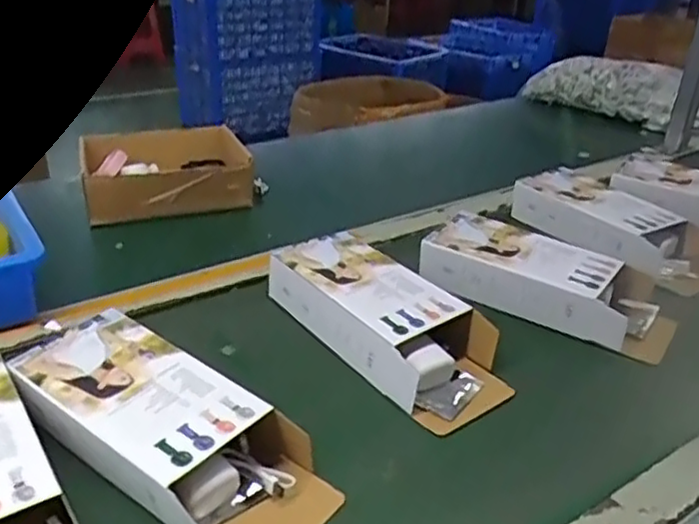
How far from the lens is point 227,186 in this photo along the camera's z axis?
853 millimetres

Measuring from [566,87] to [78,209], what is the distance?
996 mm

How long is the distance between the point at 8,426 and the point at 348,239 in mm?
368

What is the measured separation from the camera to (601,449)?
70.4 cm

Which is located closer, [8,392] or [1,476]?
[1,476]

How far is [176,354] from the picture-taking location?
52.8cm

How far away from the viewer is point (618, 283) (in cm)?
69.7

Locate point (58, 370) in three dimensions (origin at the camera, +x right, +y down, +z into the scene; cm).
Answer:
(-21.8, 8.1, 50.8)

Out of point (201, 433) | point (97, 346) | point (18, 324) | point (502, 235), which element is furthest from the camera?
point (502, 235)

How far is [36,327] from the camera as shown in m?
0.630

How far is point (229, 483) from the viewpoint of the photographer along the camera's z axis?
466mm

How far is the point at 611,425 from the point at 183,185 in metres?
0.561

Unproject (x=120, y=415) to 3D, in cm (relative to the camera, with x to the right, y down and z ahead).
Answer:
(-15.8, 10.6, 46.8)

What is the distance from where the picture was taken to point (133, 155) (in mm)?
999

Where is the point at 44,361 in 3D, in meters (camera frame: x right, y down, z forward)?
(-0.232, 0.076, 0.516)

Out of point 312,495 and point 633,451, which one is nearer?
point 312,495

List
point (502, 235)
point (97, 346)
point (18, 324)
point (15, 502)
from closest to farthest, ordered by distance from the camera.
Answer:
point (15, 502), point (97, 346), point (18, 324), point (502, 235)

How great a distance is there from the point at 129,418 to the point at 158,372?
0.164ft

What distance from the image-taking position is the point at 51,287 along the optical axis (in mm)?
820

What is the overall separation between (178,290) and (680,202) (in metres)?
0.620

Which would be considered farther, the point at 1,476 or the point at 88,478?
the point at 88,478

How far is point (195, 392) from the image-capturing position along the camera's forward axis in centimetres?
49.1

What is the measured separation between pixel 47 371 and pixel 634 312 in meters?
0.547
